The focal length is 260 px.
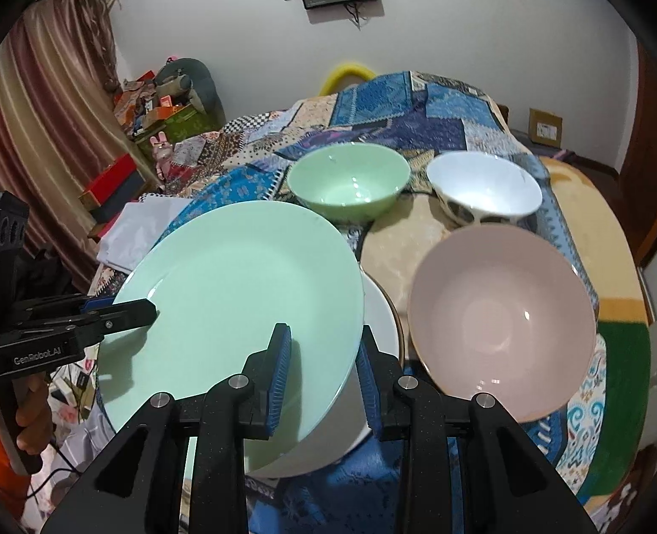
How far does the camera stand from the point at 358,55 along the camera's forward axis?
110.9 cm

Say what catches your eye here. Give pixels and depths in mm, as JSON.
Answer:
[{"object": "green plate", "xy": [242, 294], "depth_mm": 148}, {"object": "white plate", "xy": [380, 323], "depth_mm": 189}]

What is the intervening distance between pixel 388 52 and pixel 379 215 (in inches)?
55.20

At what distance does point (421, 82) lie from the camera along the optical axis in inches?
22.65

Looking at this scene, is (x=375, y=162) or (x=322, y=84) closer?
(x=375, y=162)

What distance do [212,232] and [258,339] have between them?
0.092 metres

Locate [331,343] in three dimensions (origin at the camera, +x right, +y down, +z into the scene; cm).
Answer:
(0.1, 3.4, 11.2)

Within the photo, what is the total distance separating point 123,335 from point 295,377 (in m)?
0.132

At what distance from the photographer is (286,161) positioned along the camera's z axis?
0.464m

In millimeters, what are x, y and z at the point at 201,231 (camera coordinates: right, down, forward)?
(-94, -27, 178)

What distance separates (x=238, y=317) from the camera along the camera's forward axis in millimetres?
140

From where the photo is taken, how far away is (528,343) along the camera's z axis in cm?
16.3

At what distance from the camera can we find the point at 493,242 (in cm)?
19.0

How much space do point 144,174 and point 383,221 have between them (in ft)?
5.742

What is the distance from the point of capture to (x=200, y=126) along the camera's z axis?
1.389 meters

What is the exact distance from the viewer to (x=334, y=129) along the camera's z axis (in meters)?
0.653

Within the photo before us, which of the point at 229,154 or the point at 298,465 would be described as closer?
the point at 298,465

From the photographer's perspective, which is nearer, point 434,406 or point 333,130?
point 434,406
